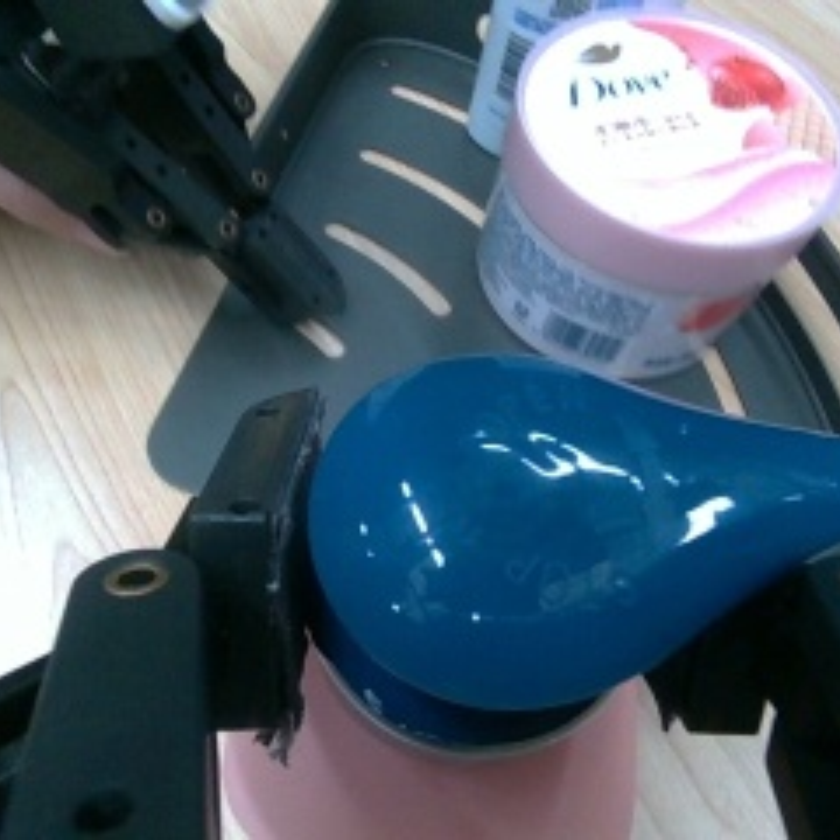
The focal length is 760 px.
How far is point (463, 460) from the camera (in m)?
0.076
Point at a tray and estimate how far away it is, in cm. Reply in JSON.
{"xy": [372, 155], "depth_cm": 29.4}
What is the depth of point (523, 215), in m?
0.219
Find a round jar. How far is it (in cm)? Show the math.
Position in the image: (677, 173)
Opposite edges: (504, 158), (809, 234)
Size in pixels = √((809 - 504)² + (234 - 158)²) = 314 px
True size ≈ 8.4 cm
Depth = focal length · true size / size in pixels = 760 · 8.4 / 314 = 20.3 cm
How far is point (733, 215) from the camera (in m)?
0.197
